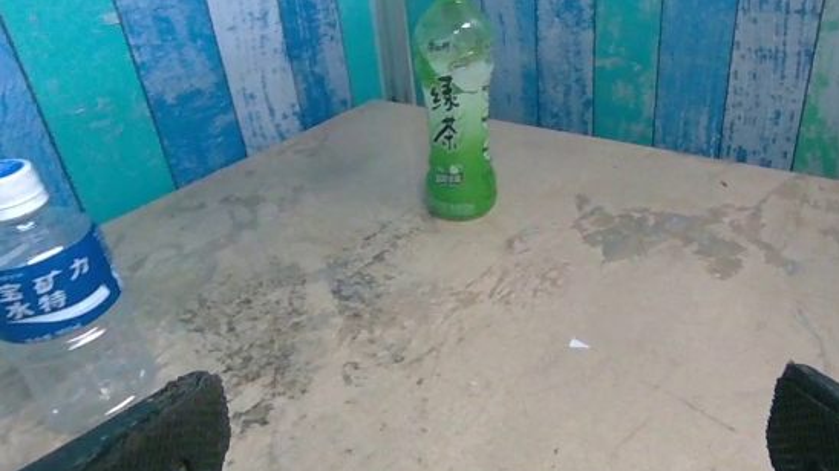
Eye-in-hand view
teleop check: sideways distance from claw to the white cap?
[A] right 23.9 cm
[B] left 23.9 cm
B
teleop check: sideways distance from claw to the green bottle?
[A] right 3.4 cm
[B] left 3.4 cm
B
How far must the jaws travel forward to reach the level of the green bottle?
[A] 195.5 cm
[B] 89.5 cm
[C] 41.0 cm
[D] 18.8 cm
C
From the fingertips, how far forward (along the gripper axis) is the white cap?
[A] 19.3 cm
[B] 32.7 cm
A
